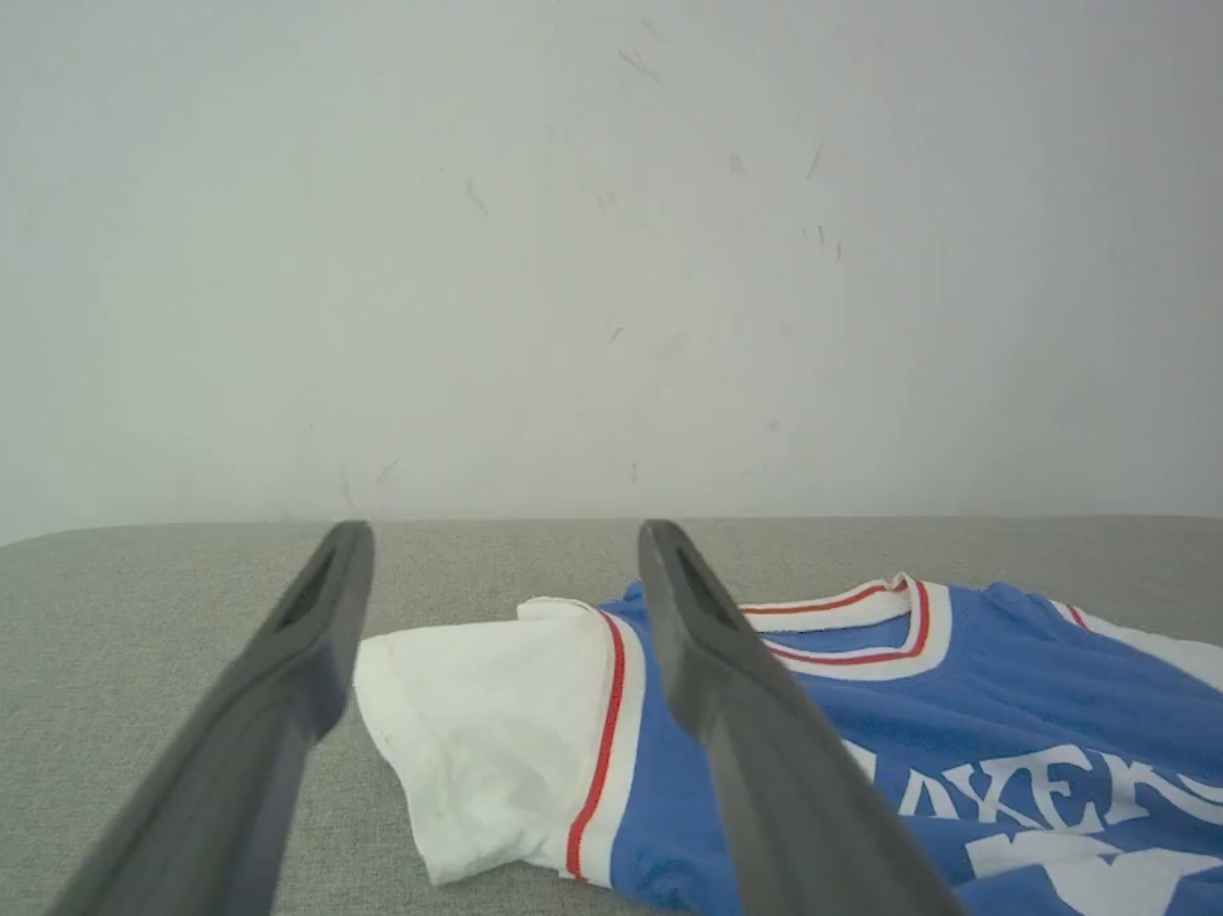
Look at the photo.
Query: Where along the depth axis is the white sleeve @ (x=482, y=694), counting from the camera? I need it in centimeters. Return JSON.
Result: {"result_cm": 28.4}
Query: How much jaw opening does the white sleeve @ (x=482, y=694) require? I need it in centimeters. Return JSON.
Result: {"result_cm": 8.5}
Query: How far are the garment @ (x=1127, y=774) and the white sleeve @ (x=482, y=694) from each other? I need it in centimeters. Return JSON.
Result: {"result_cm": 25.1}
